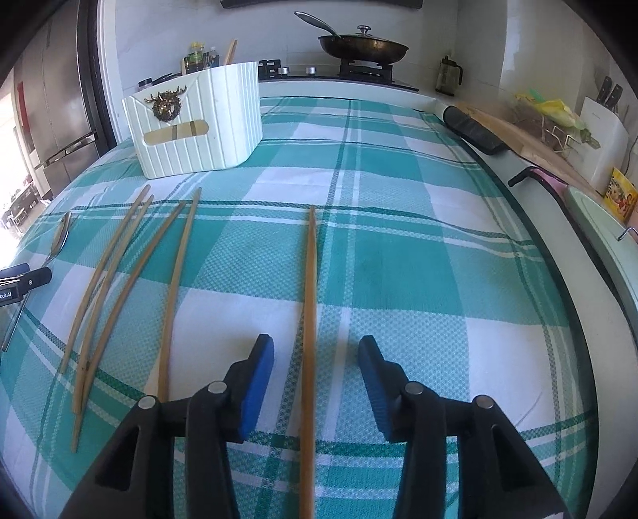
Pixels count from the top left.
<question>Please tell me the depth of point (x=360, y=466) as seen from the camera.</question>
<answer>0.086 m, roughly.</answer>
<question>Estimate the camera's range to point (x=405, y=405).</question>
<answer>The depth is 0.068 m.</answer>
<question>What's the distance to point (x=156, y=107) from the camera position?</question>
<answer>I'd say 0.181 m.</answer>
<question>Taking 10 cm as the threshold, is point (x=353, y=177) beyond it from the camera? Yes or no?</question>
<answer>Yes.</answer>
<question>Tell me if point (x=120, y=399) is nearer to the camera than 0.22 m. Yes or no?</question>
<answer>Yes.</answer>
